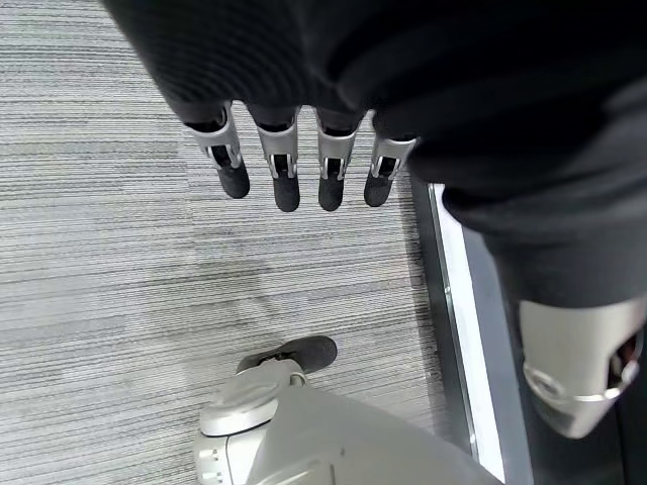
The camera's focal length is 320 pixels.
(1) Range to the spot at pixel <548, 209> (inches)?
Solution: 2 in.
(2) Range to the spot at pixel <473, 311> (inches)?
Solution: 19 in.
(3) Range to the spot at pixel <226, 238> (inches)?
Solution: 21 in.
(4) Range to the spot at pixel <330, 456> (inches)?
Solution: 5 in.
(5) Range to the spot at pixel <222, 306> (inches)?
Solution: 21 in.
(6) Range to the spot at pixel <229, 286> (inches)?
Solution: 21 in.
